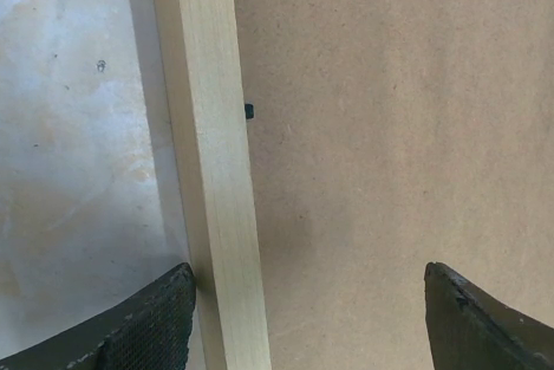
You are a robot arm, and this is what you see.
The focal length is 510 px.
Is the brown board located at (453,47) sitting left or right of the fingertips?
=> Right
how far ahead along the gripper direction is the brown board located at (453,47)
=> 0.093 meters
